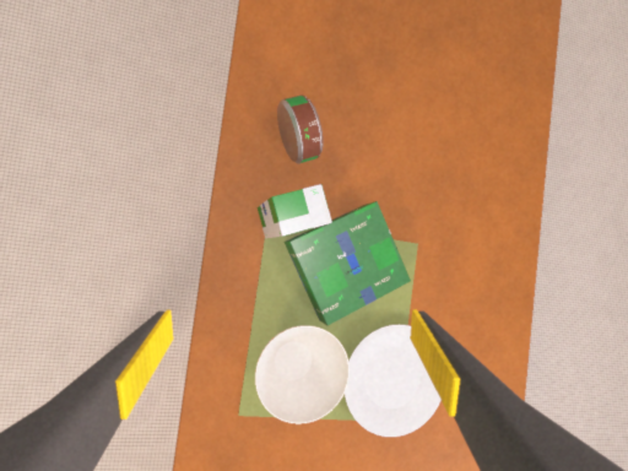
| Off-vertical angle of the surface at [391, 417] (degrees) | 68 |
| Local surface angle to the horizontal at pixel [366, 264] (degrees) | 0 |
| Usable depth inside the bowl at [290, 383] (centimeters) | 6 |
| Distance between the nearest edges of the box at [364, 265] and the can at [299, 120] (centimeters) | 9 |
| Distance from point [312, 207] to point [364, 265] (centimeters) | 15 |
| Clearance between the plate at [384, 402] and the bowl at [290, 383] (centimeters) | 3 |
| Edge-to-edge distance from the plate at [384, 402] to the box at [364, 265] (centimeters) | 5 |
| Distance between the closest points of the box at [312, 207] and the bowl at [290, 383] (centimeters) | 12 |
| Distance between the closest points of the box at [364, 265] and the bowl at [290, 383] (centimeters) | 1 |
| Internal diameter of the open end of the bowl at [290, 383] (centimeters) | 12 |
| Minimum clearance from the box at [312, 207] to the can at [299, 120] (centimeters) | 4 |
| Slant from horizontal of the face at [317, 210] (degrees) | 0 |
